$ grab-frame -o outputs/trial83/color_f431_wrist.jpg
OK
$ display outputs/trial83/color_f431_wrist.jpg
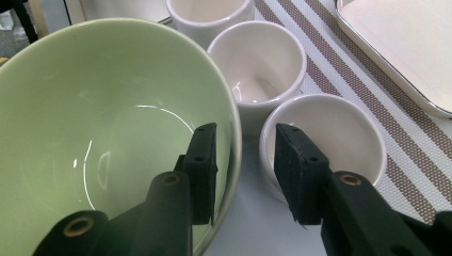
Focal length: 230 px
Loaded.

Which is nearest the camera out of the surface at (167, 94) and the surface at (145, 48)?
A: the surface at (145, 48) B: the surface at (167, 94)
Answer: A
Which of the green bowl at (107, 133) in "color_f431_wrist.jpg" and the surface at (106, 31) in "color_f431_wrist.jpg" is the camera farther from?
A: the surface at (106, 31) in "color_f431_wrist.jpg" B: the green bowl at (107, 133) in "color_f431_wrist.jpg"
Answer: B
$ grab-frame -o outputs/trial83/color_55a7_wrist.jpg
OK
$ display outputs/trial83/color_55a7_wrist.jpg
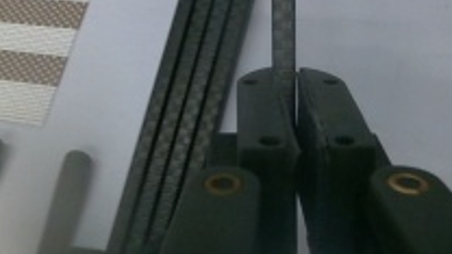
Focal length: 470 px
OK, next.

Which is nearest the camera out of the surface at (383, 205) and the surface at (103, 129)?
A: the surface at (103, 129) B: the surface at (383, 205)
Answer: B
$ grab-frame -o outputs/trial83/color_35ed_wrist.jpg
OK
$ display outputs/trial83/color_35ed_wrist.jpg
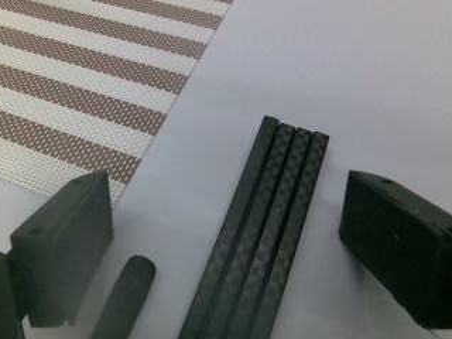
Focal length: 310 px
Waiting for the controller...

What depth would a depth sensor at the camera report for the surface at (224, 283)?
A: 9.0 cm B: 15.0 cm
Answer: A
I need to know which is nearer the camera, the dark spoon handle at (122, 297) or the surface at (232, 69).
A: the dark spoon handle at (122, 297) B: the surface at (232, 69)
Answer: A
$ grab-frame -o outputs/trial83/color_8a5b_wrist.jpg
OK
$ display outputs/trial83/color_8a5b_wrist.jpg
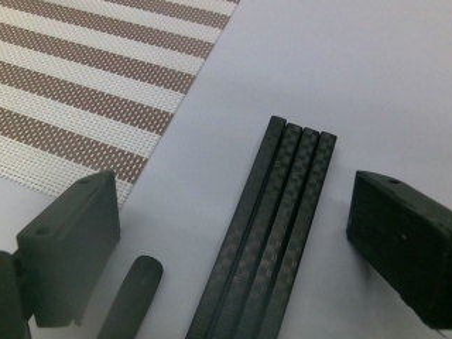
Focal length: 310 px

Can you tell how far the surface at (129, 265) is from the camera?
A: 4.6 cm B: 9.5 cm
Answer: B
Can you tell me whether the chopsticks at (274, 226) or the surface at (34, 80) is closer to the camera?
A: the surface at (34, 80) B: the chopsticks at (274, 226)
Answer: B
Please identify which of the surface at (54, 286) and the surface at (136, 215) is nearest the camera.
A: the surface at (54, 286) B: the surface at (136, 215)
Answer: A
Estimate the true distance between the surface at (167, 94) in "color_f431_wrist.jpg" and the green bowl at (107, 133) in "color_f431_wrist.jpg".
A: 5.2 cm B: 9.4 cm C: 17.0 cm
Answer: A
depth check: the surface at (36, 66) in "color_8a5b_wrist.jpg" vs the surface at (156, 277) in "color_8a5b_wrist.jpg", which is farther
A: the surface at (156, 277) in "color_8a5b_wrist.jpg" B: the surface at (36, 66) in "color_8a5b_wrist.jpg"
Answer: B
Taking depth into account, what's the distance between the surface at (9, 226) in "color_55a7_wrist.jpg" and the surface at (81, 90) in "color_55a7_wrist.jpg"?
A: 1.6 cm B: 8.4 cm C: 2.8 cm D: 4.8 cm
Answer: D
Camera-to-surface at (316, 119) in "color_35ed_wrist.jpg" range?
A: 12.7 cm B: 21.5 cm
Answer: A
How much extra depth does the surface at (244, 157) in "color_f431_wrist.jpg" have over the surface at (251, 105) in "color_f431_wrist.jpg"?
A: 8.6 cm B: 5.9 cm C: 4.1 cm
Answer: B
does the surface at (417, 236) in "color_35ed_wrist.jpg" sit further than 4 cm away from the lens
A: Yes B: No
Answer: A
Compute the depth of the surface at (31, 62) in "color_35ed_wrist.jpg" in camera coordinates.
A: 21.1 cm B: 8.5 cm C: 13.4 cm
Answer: C
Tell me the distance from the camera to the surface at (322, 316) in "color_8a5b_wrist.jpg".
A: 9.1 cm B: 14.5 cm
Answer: A
